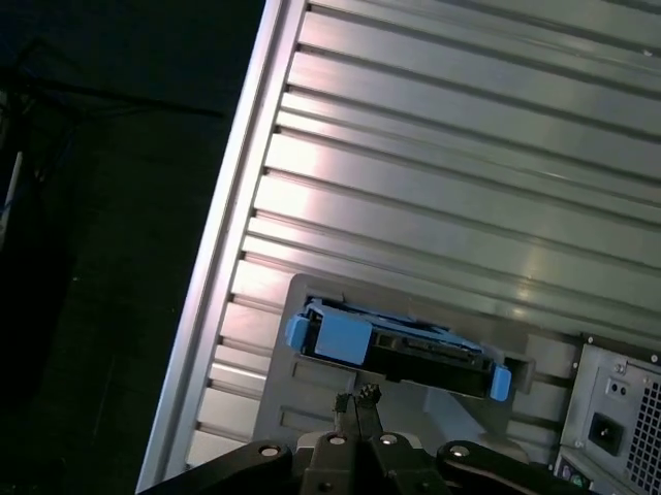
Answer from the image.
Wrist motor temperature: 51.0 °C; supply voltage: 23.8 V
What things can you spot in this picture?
I can see a ribbed metal surface, a grey tray-like fixture, a black and blue device, part of a metal unit with a power socket, and a black gripper.
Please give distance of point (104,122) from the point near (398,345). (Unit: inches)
Approximately 50.4 inches
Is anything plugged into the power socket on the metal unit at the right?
No, it's empty
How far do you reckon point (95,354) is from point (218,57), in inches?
Approximately 37.0 inches
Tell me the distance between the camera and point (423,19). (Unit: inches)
Approximately 14.7 inches
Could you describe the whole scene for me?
A black gripper reaches in from the bottom of the view over a shiny, ribbed metal work surface. In front of it, a black device with blue parts sits on a grey fixture, and a metal unit with a power socket and a perforated grille is partly visible at the lower right. The area to the left of the work surface is very dark.
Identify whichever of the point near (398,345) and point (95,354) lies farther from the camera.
Point (95,354)
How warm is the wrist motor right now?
The wrist motor is at 51.0 °C.
